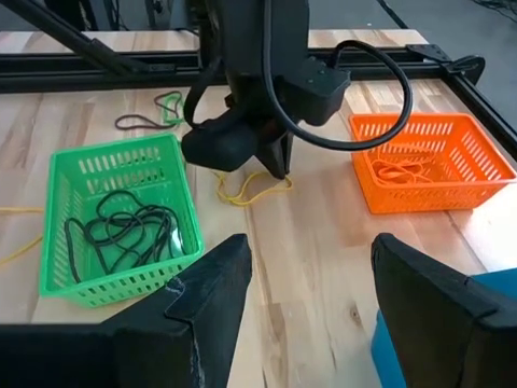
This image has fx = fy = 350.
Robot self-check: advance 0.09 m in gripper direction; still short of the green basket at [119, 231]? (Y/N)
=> Y
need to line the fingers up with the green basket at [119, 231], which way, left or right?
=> Confirmed: left.
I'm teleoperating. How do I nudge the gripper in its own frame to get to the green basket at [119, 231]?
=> It's 0.168 m to the left, 0.097 m down and 0.202 m forward.
